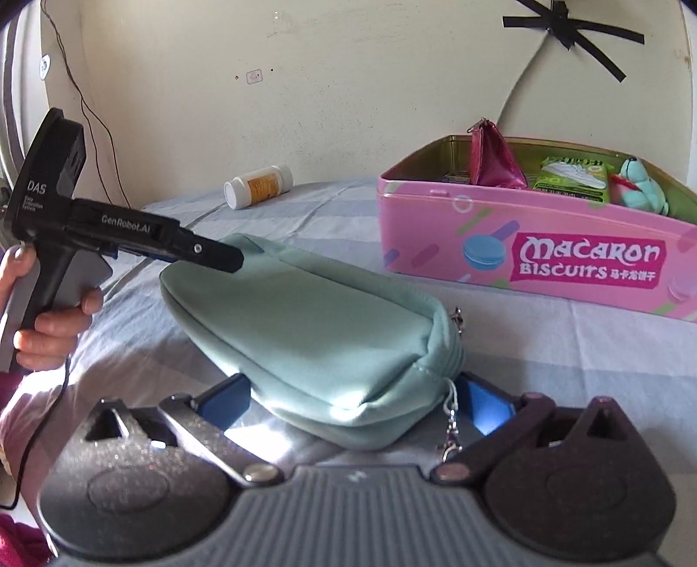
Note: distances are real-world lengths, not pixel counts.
Straight-line distance, point column 522, row 148 to point column 573, row 155: 0.079 meters.
The distance between the lens and point column 522, row 148 is 0.384 meters.
Between point column 369, row 123 and point column 493, row 88, the one that lies farther from the camera is point column 369, row 123.
By my estimate, point column 354, row 288 is 0.177 meters from the camera.
Comparing point column 628, row 324 with point column 200, row 426, the object at greater depth is point column 628, row 324.
In this image, the depth of point column 573, row 155 is roughly 0.350 meters.
